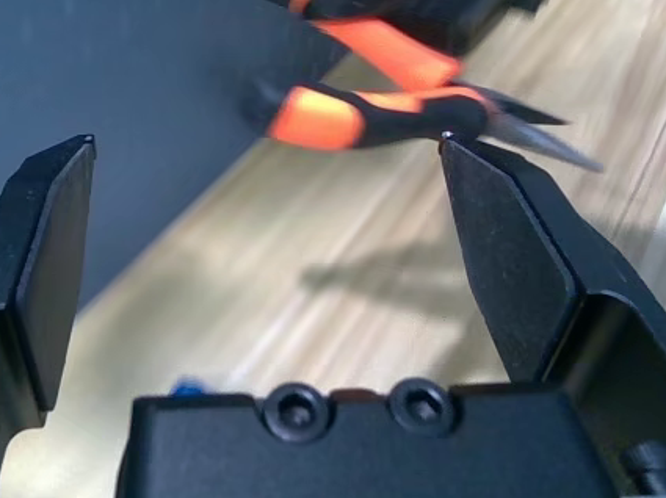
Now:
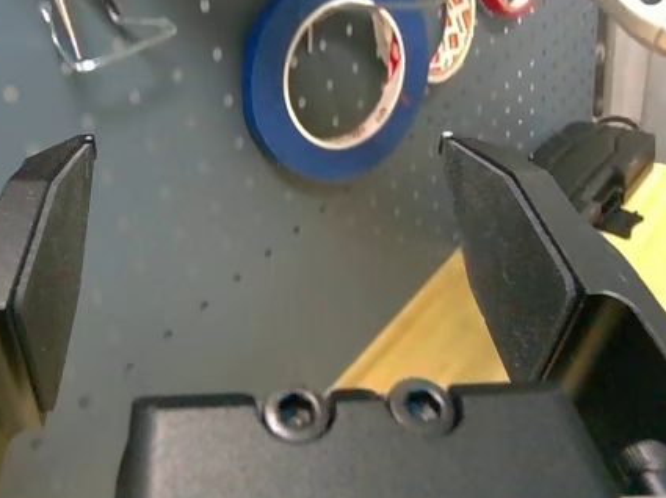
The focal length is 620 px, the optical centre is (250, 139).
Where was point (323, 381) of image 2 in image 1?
[230, 151]
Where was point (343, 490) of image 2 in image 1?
on the gripper
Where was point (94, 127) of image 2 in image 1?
out of view
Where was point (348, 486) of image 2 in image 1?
on the gripper
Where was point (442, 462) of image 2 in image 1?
on the gripper
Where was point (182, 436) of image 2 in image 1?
on the gripper
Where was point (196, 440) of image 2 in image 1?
on the gripper
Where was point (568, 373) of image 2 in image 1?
on the gripper
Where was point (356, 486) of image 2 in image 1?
on the gripper
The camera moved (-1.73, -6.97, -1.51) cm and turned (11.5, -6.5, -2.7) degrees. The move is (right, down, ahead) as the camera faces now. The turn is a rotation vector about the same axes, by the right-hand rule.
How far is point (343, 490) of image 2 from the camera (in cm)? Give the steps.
Match in image 1: it moves with the camera, so can't triangulate
Estimated depth ≈ 5.3 cm
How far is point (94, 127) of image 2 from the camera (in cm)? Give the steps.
Match in image 1: out of view, so can't triangulate
Estimated depth ≈ 24.7 cm
